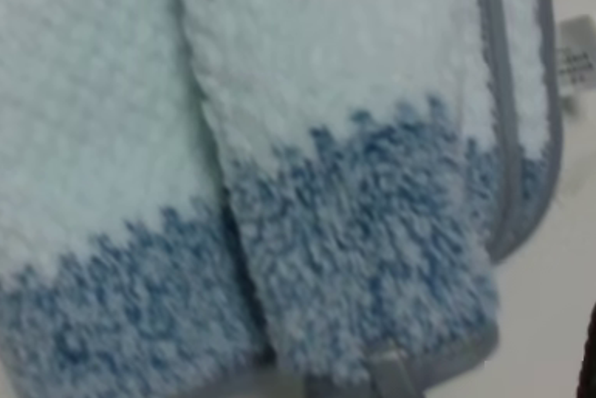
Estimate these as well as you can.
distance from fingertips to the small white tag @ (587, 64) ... 18 cm
